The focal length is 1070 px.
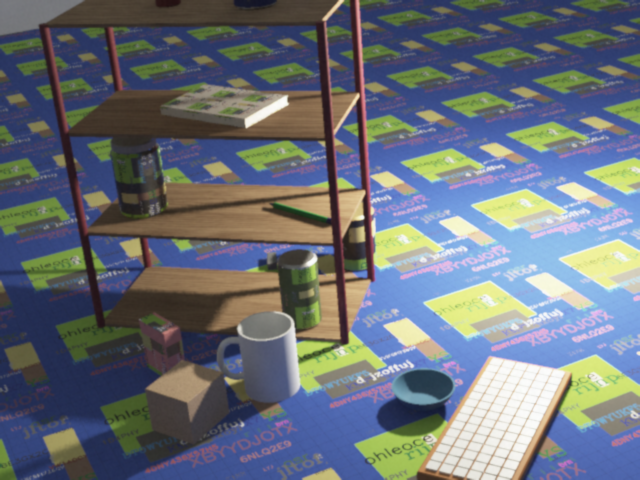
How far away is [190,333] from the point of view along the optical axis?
5.922ft

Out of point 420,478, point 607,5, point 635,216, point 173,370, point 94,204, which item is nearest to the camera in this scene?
point 420,478

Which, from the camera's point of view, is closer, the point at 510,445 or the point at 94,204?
the point at 510,445

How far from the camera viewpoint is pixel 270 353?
1.567 meters

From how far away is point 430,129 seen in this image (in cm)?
258.7

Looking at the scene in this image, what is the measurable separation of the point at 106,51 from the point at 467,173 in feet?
5.171

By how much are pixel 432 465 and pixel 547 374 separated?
273 millimetres

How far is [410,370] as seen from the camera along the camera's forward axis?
63.07 inches

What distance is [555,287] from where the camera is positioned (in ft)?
6.073

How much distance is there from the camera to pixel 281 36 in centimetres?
344.6

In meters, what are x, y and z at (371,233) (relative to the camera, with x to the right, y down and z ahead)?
(0.091, -0.011, 1.877)

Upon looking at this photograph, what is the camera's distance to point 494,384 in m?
1.573

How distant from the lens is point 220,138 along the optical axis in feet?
5.343

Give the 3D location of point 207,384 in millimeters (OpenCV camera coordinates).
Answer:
(-162, 207, 1530)

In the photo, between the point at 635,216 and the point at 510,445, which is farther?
the point at 635,216

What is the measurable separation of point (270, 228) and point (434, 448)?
473 millimetres

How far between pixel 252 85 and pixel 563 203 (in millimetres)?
1150

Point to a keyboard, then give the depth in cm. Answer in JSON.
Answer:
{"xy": [497, 423], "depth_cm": 148.8}

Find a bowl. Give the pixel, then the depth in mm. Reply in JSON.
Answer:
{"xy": [423, 388], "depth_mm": 1597}
